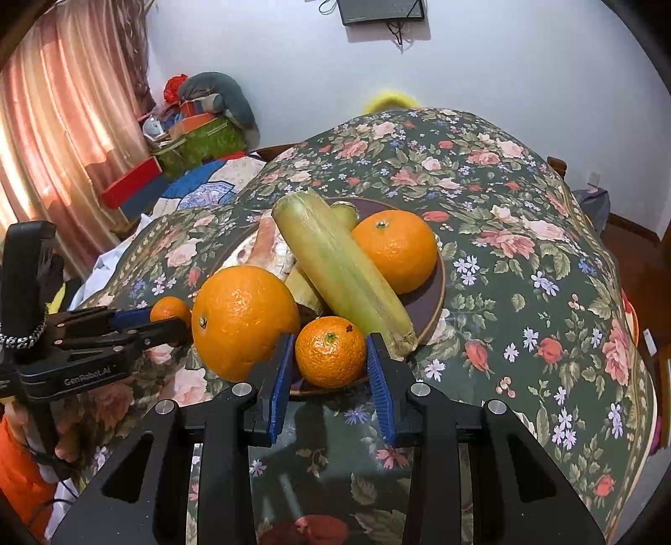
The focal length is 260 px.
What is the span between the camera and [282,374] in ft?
0.295

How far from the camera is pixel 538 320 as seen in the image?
5.44 inches

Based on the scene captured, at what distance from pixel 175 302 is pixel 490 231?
301mm

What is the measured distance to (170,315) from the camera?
182 millimetres

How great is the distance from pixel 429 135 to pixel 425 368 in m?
0.456

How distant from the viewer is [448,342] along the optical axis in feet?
0.478

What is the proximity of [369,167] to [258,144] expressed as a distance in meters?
1.455

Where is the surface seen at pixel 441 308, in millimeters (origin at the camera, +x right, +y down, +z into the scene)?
(77, 21, 163)

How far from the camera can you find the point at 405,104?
107.3cm

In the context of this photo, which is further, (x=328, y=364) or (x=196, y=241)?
(x=196, y=241)

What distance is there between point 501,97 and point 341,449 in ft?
4.806

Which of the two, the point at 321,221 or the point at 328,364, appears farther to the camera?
the point at 321,221

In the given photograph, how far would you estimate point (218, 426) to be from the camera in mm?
60

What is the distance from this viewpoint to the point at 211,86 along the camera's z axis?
3.724 feet

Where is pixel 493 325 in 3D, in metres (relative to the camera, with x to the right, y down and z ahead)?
(0.110, 0.031, 0.145)

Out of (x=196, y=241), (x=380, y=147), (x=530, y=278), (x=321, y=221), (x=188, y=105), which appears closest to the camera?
(x=321, y=221)

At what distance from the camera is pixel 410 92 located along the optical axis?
101.4cm
